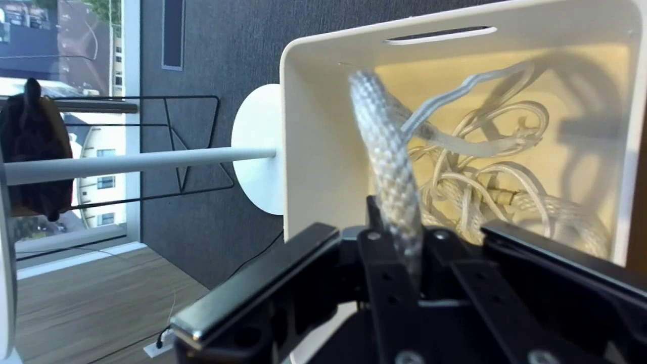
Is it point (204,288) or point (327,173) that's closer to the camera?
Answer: Going with point (327,173).
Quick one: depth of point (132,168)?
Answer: 1.25m or so.
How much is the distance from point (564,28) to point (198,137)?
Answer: 2.17m
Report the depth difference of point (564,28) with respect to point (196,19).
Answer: Approximately -1.96m.
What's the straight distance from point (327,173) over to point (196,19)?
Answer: Just about 2.17m.
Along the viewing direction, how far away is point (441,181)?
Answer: I'd say 0.46m.
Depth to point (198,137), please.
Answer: It's roughly 2.23m from the lens.
